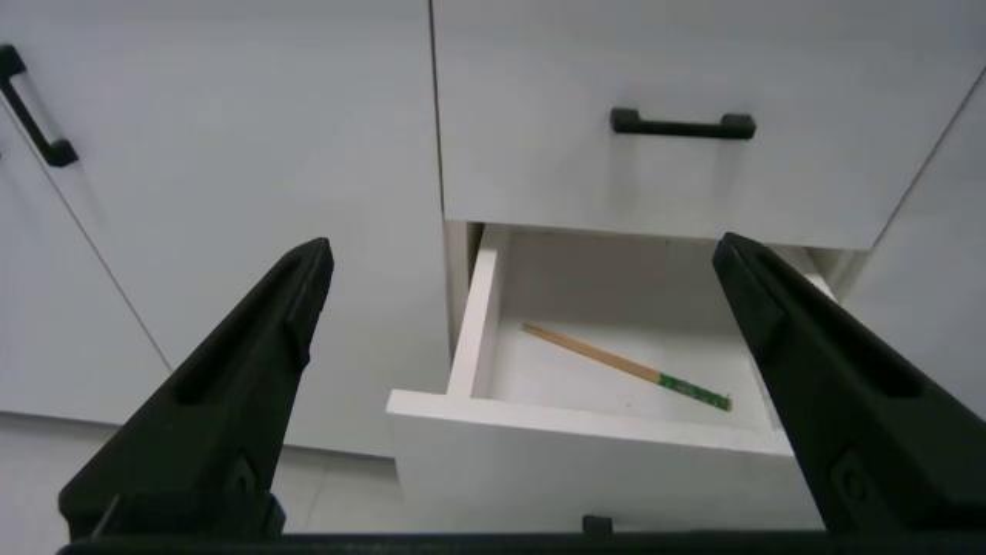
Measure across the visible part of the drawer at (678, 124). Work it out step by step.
Actual size ≈ 36.7 cm
Edge pixels: (441, 124), (946, 124)
Size in pixels = 946 - 441 = 505 px
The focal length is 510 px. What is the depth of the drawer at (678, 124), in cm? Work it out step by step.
Distance from the camera = focal length * actual size / size in pixels = 510 * 36.7 / 505 = 37.1 cm
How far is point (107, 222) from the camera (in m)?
0.500
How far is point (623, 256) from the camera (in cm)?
67.5
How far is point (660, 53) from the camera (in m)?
0.346
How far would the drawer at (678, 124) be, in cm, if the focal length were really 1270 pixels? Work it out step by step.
Distance from the camera = focal length * actual size / size in pixels = 1270 * 36.7 / 505 = 92.3 cm
